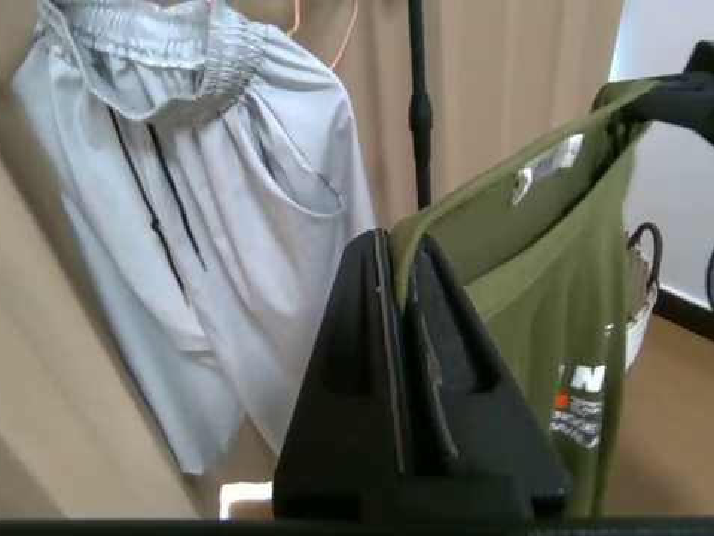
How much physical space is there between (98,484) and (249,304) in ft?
1.864

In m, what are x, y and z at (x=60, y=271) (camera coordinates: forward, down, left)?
(0.584, 0.005, 0.360)

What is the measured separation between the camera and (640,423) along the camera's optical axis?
111.1 centimetres

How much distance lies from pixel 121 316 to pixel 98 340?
4.5 cm

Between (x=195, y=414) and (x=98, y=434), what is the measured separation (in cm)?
14.5

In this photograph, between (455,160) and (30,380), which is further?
(455,160)

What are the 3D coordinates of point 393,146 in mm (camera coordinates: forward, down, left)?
(870, -217, -65)

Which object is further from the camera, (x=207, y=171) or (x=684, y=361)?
(x=684, y=361)

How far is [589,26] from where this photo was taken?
106.1 centimetres

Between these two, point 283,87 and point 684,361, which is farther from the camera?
point 684,361

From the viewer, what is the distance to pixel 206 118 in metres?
0.400

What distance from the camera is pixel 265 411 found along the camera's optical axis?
2.083 feet

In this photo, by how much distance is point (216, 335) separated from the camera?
575 mm

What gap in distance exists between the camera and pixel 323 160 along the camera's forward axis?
0.382 m

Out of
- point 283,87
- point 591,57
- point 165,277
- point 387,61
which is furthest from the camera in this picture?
point 591,57

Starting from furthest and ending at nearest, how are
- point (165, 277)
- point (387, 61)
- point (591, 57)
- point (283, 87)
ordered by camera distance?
point (591, 57)
point (387, 61)
point (165, 277)
point (283, 87)

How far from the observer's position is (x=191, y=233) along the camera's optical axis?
19.53 inches

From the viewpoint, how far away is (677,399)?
3.781 feet

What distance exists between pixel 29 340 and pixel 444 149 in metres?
0.754

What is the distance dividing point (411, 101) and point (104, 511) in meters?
0.856

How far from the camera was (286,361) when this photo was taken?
1.853 feet

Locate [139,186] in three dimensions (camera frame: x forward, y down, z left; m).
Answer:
(0.488, -0.082, 0.220)

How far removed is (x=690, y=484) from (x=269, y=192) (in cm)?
108.8
